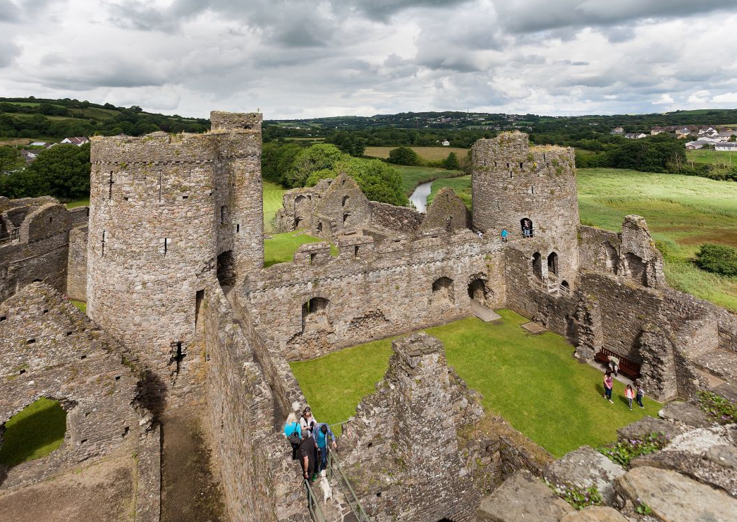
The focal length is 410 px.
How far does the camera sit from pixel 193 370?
13854mm

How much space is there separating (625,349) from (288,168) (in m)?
66.6

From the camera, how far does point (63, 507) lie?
1026cm

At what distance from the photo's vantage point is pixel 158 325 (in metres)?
12.9

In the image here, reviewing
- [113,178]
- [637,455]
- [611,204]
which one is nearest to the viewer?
[637,455]

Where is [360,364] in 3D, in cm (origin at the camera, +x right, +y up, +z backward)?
(-36, -424, -1679)

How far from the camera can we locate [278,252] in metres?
28.3

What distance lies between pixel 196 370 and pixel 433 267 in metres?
10.8

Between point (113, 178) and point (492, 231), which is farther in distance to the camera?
point (492, 231)

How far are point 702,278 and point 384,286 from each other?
2712 centimetres

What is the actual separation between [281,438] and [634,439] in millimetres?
5146

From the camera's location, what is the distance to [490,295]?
70.2ft

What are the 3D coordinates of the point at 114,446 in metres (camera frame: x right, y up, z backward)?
(-7.38, -5.38, -11.83)

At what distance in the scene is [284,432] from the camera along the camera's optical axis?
25.2 ft

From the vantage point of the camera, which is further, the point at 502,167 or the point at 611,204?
the point at 611,204

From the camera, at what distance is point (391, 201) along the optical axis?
160 ft

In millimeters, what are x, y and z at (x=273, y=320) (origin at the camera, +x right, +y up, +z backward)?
(-3683, -2314, -15849)

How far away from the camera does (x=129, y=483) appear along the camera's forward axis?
11.0m

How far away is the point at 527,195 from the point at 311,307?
12292mm

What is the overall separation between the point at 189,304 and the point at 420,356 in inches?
349

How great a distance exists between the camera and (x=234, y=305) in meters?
15.2

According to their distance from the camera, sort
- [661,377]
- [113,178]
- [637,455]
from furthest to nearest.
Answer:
[661,377], [113,178], [637,455]

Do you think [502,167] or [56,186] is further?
[56,186]
